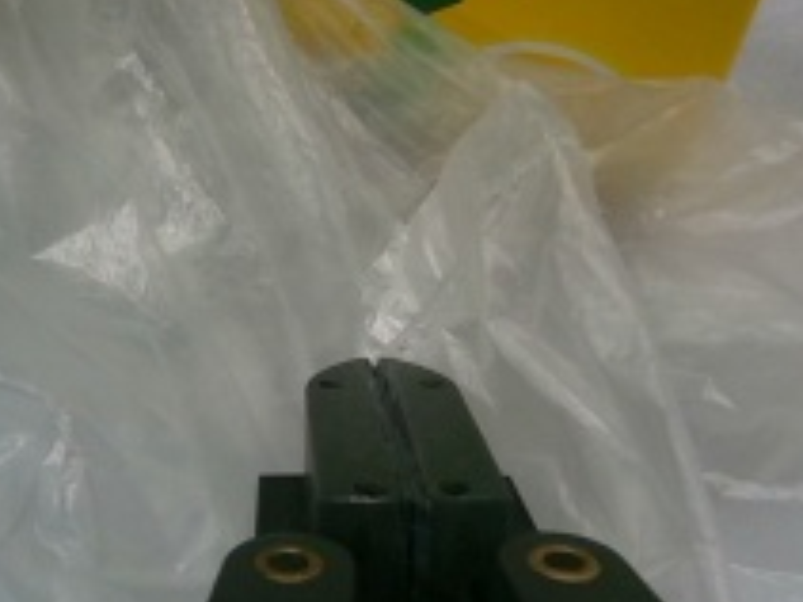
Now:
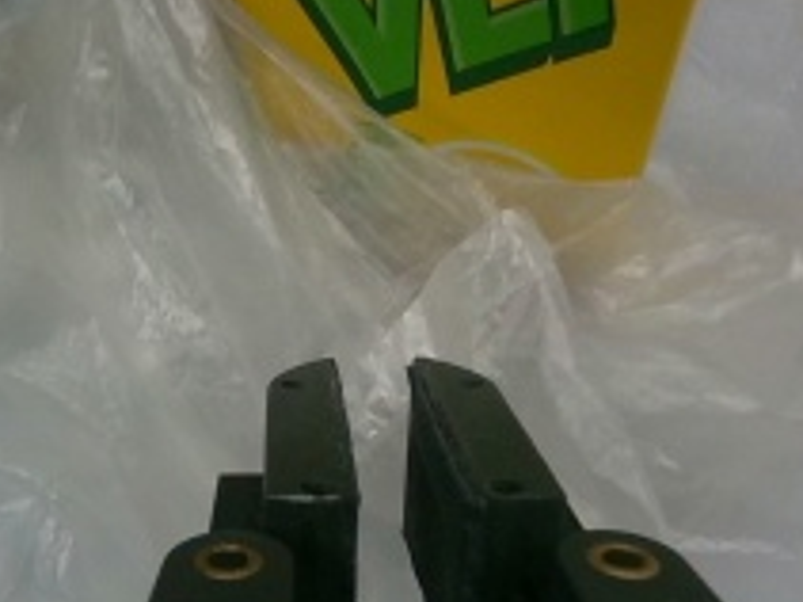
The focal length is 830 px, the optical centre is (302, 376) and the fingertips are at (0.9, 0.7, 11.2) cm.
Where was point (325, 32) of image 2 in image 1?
out of view
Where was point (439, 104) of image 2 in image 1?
out of view
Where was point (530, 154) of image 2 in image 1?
[590, 54]
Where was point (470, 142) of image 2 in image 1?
[522, 44]
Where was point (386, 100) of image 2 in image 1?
out of view
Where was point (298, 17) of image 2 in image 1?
out of view
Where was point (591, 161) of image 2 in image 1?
[656, 58]
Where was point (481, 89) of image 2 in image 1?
out of view
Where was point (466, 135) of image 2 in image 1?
[518, 35]
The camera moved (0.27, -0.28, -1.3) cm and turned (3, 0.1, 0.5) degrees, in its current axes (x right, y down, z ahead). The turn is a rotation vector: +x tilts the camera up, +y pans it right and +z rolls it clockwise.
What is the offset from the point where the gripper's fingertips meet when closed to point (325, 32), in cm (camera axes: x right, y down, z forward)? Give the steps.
Match in image 1: out of view, so can't triangulate
Depth by eye ≈ 11.9 cm
Right of the camera = (x - centre x) · depth / focal length = (325 - 302) · 11.9 / 830 = 0.3 cm
Down from the camera = (y - centre y) · depth / focal length = (32 - 376) · 11.9 / 830 = -4.9 cm
From the fingertips = (right, down, depth) - fingertips = (0.3, -4.9, 11.9) - (0.9, 0.7, 11.2) = (-0.6, -5.6, 0.7) cm
Is that point where the fingertips would close? no
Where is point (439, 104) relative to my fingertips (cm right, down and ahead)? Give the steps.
Match in image 1: out of view, so can't triangulate
Depth by eye ≈ 11.5 cm
Right of the camera = (x - centre x) · depth / focal length = (439 - 302) · 11.5 / 830 = 1.9 cm
Down from the camera = (y - centre y) · depth / focal length = (104 - 376) · 11.5 / 830 = -3.8 cm
From the fingertips = (right, down, depth) - fingertips = (1.9, -3.8, 11.5) - (0.9, 0.7, 11.2) = (1.0, -4.5, 0.3) cm
Is that point where the fingertips would close? no
